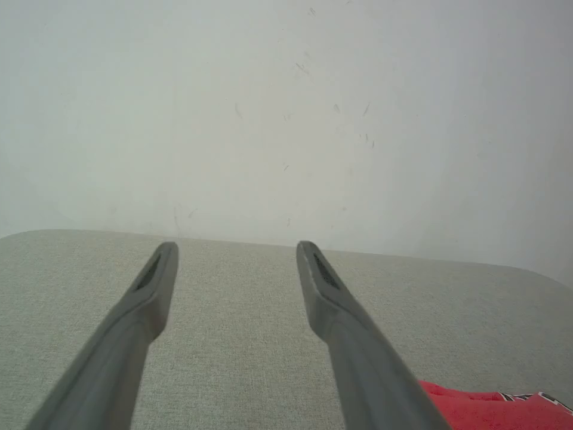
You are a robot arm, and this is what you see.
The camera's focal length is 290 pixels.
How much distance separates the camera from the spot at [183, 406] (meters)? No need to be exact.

0.22 m

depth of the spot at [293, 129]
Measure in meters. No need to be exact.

0.62 m

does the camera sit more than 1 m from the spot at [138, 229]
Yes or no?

No

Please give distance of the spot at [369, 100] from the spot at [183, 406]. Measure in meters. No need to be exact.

0.61 m

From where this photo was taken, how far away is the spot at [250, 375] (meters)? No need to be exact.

0.25 m

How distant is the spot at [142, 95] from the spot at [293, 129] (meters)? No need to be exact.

0.31 m

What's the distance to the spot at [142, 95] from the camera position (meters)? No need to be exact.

0.55 m

